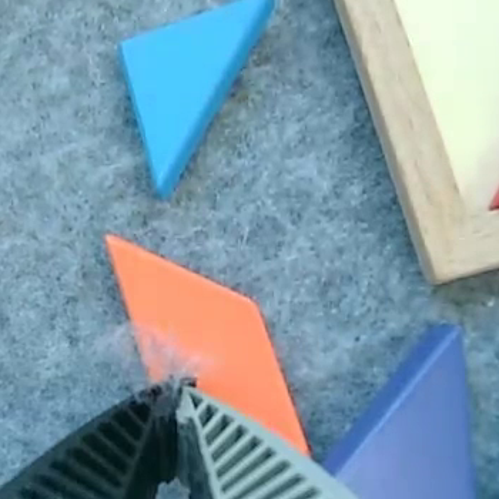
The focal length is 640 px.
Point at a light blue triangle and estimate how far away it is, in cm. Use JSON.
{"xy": [181, 67], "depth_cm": 13.4}
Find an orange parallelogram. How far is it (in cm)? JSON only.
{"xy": [181, 311], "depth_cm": 12.9}
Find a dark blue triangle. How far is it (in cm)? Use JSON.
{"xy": [404, 456], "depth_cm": 11.6}
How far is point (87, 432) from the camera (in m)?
0.109
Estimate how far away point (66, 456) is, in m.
0.102
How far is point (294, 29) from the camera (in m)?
0.140
